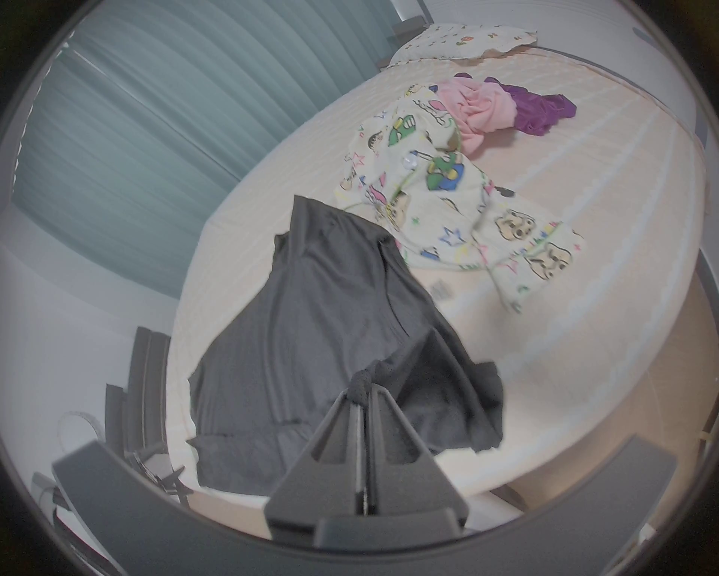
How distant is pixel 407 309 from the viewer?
203mm

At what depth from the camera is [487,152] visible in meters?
0.227

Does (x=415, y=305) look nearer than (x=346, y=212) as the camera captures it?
Yes

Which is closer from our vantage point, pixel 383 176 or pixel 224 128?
pixel 383 176

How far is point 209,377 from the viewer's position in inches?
13.35

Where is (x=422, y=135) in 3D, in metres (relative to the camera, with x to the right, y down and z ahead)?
(0.065, -0.157, 0.163)

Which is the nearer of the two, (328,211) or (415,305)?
(415,305)

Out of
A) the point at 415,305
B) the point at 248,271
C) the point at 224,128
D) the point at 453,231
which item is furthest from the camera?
the point at 224,128

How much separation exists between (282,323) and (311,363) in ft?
0.284

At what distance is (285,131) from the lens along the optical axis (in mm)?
1098

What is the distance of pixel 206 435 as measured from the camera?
0.926 ft

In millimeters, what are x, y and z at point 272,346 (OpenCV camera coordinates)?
(-132, 89, 275)

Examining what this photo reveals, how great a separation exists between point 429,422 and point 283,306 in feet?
0.836

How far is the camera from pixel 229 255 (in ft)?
1.762

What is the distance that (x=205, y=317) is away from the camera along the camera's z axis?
471 mm

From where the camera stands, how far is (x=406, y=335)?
0.191m

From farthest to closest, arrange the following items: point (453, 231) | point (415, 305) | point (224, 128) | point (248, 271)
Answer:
point (224, 128), point (248, 271), point (415, 305), point (453, 231)

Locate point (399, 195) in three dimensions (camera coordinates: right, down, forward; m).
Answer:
(0.041, -0.096, 0.188)

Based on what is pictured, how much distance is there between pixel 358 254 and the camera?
0.262 metres

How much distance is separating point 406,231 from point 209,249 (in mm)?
914

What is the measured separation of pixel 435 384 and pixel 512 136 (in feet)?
1.264

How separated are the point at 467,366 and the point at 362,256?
181 mm

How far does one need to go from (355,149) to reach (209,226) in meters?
1.186
